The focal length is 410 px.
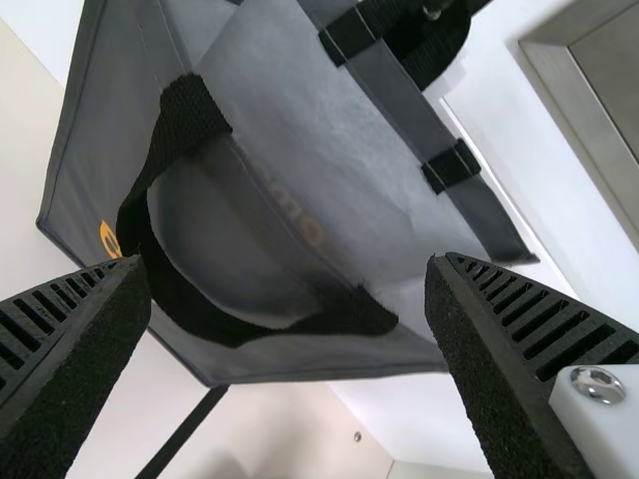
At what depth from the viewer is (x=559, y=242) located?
48.0 cm

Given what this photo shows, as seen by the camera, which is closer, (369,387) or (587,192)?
(587,192)

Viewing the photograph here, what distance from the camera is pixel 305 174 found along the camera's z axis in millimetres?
349

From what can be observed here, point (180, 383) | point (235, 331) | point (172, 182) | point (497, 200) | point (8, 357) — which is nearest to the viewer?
point (8, 357)

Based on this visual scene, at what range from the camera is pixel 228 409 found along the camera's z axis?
1.741 ft

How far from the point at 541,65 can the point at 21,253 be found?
57.1 cm

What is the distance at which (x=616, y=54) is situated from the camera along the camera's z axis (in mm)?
347

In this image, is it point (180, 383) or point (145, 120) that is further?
point (180, 383)

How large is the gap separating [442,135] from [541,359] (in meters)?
0.23

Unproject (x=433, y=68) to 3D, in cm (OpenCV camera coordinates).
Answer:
(7.3, -10.9, 25.9)

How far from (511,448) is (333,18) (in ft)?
0.86

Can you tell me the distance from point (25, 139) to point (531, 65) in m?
0.57

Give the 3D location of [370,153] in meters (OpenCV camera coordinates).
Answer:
(0.039, -0.066, 0.311)

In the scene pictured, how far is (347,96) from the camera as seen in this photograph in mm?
290

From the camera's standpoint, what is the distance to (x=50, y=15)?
45.5cm

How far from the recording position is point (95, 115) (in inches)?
9.72

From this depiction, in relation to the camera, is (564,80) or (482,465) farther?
(482,465)

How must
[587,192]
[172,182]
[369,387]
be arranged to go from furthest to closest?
[369,387] → [587,192] → [172,182]

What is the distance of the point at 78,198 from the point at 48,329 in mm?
291

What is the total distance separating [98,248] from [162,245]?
14.0cm

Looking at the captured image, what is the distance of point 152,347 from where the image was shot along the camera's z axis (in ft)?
1.63

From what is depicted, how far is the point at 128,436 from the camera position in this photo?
1.481 ft

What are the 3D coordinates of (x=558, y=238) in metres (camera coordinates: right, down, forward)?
(0.282, -0.001, 0.478)
